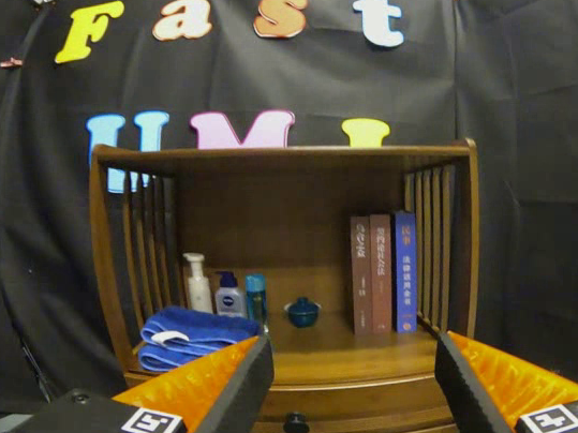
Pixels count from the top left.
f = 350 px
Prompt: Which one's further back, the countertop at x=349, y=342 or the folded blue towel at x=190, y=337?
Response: countertop

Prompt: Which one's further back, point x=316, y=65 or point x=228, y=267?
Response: point x=316, y=65

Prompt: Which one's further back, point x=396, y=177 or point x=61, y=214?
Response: point x=61, y=214

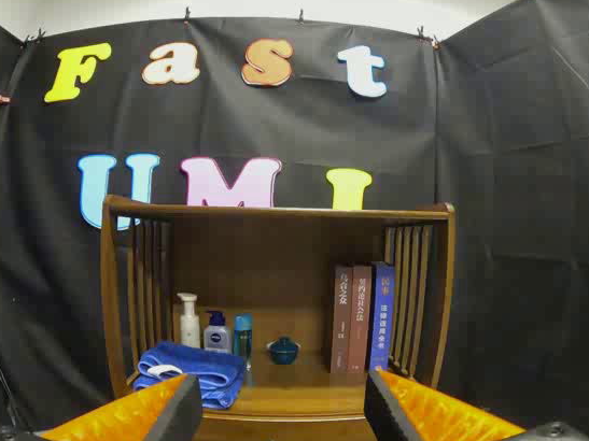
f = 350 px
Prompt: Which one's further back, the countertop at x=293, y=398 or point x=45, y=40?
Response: point x=45, y=40

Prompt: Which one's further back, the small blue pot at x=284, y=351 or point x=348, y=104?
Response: point x=348, y=104

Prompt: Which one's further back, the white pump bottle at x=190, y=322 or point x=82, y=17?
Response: point x=82, y=17

